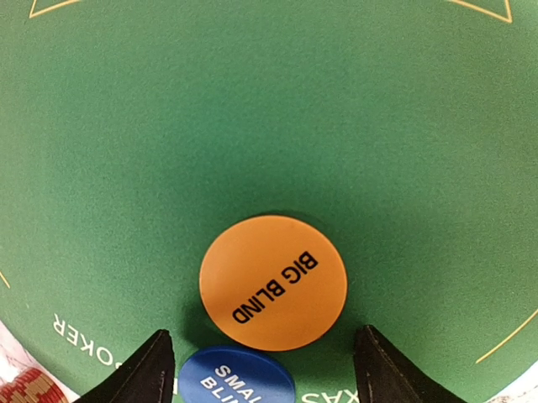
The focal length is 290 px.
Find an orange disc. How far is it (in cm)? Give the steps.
Pixel: (273, 279)
Endpoints: (200, 283), (346, 283)
Size in pixels = 346 - 200 = 146 px
Physical size ≈ 4.8 cm
Distance = focal length · physical size / size in pixels = 290 · 4.8 / 146 = 9.5 cm
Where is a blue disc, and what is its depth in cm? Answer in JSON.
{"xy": [227, 374], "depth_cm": 9.7}
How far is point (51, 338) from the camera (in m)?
0.112
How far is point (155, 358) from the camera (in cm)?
7.4
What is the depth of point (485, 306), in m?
0.086
